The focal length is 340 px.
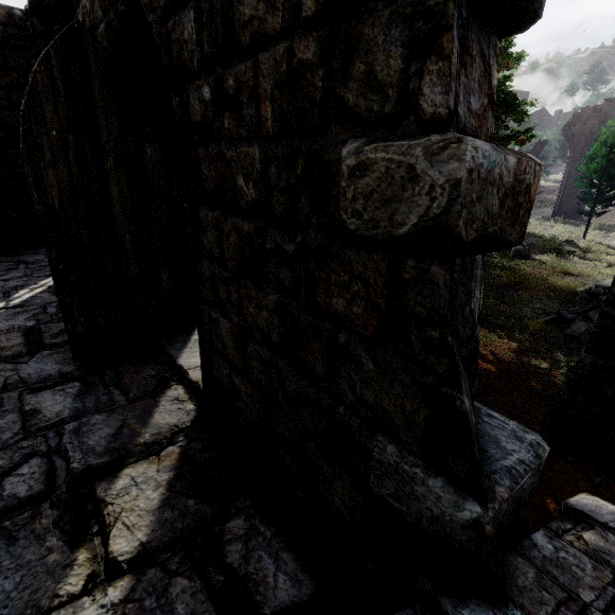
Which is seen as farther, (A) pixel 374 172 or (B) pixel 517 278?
(B) pixel 517 278

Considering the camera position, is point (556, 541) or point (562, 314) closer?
point (556, 541)

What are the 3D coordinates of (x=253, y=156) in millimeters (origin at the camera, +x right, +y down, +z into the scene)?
(-338, -974, 2195)

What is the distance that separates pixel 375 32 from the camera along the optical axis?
1.33m

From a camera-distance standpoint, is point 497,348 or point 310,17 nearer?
point 310,17

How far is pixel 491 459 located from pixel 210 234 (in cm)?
260

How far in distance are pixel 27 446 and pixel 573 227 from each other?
35.9 meters

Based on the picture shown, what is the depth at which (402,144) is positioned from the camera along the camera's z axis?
4.27ft

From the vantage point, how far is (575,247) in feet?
65.3

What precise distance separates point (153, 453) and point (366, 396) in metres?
2.45

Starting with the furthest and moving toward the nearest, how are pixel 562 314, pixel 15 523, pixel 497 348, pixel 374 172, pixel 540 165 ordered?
pixel 562 314 > pixel 497 348 > pixel 15 523 > pixel 540 165 > pixel 374 172

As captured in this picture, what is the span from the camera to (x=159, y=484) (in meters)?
2.93

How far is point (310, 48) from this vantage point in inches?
63.9

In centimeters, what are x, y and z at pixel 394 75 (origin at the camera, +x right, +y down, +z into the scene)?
(34, -90, 130)

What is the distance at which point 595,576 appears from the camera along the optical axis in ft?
5.22

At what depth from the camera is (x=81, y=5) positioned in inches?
194

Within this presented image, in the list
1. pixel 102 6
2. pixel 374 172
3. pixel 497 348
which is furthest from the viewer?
pixel 497 348

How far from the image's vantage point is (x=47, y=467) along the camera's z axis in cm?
306

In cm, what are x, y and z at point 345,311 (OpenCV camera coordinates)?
(21, 2, 180)

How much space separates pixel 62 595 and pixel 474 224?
3.16 m

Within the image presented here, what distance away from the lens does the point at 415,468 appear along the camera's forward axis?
159 centimetres

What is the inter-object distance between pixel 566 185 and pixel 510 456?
40.0 meters

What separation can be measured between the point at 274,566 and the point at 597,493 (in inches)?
222
